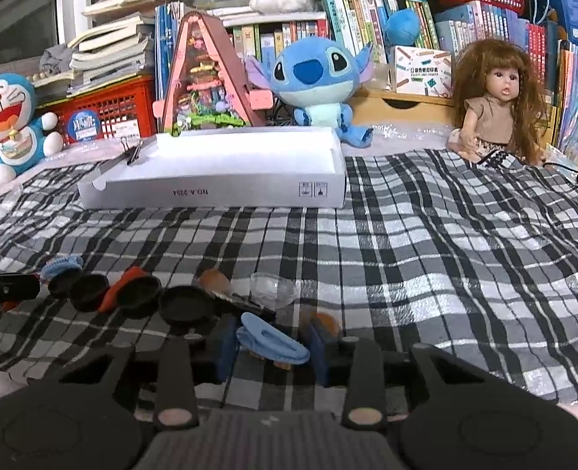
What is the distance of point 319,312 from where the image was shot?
0.647 ft

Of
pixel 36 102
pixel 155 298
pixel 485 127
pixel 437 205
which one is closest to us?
pixel 155 298

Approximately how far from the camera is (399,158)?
0.415 meters

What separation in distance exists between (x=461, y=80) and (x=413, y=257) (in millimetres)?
430

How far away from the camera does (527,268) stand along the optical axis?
8.64 inches

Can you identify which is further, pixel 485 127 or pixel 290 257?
pixel 485 127

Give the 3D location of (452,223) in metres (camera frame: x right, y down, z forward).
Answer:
(0.156, -0.011, 0.283)

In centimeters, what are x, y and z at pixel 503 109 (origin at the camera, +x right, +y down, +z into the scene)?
(37.5, -21.9, 44.7)

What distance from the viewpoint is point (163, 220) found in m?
0.303

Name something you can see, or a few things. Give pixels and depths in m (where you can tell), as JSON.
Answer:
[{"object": "clear little cup", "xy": [275, 289]}, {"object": "black lids", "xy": [186, 305], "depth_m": 0.194}, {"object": "shallow white box", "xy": [223, 176], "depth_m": 0.300}, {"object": "doll", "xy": [494, 106], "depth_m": 0.450}, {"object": "brown ball", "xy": [214, 281], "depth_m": 0.207}]

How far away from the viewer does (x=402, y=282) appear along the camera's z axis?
0.215 meters

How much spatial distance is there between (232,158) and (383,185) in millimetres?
212

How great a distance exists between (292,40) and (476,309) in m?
0.585

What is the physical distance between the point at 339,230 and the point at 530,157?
42.3 cm

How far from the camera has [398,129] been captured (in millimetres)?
565

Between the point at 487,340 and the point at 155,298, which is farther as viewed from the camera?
the point at 155,298

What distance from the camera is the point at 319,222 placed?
0.288m

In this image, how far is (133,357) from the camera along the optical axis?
76 mm
